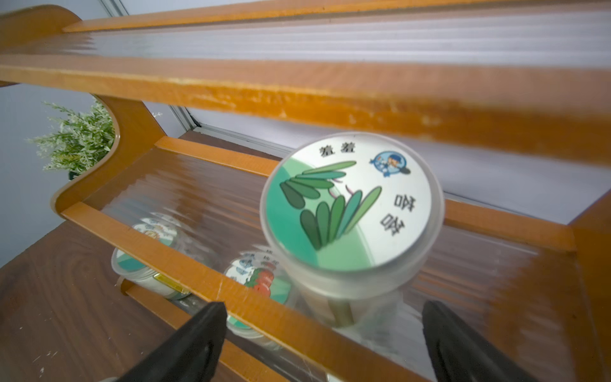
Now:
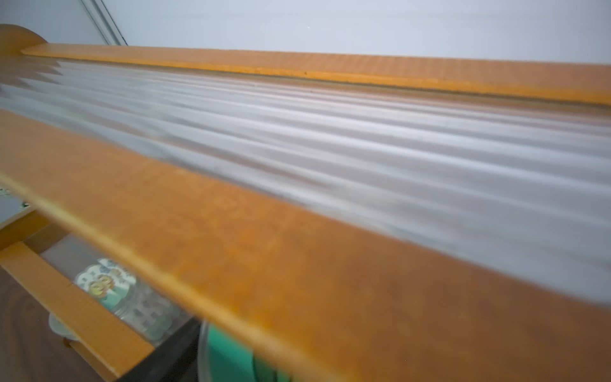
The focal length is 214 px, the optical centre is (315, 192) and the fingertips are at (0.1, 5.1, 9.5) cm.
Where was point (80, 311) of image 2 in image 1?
[144, 244]
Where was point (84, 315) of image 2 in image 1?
[147, 247]
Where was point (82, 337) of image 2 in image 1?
[149, 262]
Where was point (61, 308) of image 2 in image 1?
[127, 244]
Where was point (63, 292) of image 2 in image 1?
[125, 234]
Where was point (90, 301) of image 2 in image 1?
[149, 239]
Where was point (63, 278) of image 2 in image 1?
[123, 225]
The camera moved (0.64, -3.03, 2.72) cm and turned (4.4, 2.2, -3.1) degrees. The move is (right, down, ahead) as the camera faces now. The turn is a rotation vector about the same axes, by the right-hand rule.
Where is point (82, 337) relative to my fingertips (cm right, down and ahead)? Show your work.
Match in image 1: (149, 262)
Lens distortion: small, but non-square pixels can throw off triangulation
Estimated depth ≈ 15.1 cm
Right of the camera ≈ -16.5 cm
Down from the camera ≈ 9.5 cm
Offset = (right, down, depth) - fingertips = (-16.5, 9.5, 15.1) - (0.1, 5.1, 9.5) = (-16.6, 4.4, 5.6) cm
Between the fingers? no
